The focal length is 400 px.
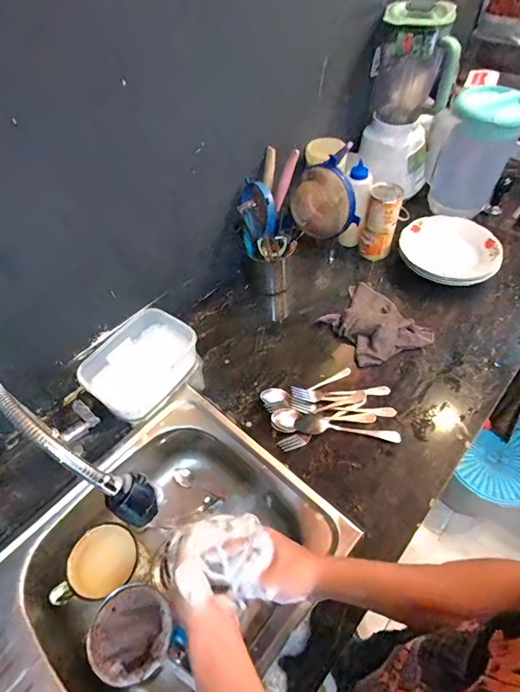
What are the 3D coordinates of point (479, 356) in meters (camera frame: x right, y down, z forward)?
(0.436, 0.021, 0.788)

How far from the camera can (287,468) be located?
25.60 inches

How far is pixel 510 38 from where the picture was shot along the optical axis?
1.087m

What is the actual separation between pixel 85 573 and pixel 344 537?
46.9 centimetres

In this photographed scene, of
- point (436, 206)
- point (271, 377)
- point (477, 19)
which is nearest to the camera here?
point (271, 377)

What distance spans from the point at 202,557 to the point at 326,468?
25.6 centimetres

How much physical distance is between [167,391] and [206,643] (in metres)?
0.427

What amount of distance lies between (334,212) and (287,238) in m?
0.139

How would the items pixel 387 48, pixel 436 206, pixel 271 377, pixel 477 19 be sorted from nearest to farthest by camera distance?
1. pixel 271 377
2. pixel 387 48
3. pixel 436 206
4. pixel 477 19

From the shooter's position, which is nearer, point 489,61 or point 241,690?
point 241,690

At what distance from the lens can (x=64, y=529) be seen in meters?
0.658

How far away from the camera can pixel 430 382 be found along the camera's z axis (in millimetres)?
751

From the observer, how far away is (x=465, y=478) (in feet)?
4.090

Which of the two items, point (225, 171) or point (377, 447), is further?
point (225, 171)

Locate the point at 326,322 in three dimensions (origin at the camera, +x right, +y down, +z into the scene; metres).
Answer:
(0.139, -0.050, 0.827)

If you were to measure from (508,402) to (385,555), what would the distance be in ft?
2.973

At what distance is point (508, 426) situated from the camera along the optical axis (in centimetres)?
128.3

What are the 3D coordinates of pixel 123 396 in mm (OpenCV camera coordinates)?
(-254, 93, 735)

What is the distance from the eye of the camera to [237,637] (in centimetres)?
42.8

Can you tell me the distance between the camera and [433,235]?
36.91 inches

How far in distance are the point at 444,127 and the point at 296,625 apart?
1.043 metres

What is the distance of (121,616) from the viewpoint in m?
0.573
